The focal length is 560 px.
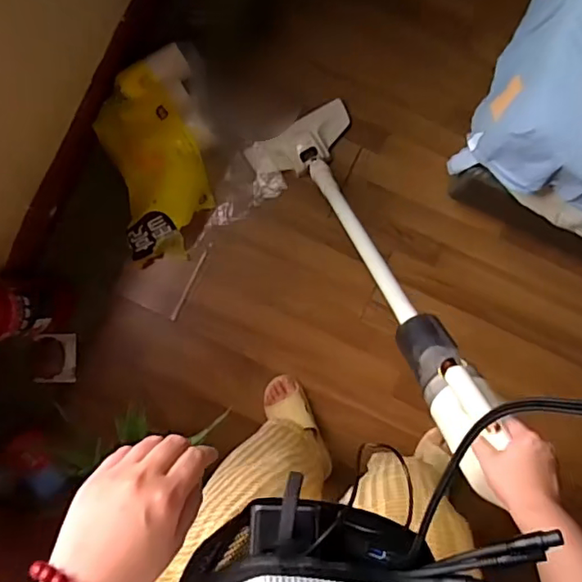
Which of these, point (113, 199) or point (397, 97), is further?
point (397, 97)

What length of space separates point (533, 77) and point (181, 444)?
35.76 inches

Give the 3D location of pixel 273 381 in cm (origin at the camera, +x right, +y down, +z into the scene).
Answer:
(-4.1, 21.3, 133.1)

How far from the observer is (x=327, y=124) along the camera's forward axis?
4.370ft

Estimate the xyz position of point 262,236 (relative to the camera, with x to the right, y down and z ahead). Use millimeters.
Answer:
(-70, -135, 1363)

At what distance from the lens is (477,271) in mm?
1415

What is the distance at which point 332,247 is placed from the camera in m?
1.347

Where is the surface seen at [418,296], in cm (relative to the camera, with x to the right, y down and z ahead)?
(33.1, 1.4, 144.6)

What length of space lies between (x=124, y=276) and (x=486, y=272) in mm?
927

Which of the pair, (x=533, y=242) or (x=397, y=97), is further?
(x=397, y=97)

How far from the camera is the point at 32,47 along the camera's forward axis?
1.071 m

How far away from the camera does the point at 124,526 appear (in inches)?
13.93

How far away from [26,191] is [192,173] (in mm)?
357

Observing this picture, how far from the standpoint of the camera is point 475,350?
1.483 m

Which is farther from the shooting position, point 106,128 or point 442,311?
point 442,311

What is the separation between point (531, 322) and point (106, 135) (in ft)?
3.778

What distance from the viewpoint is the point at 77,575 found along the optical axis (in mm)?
344

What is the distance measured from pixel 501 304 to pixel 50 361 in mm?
1133

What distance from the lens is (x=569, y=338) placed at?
142.4 cm

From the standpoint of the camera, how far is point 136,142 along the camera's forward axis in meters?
1.276

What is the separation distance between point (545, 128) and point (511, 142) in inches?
3.20
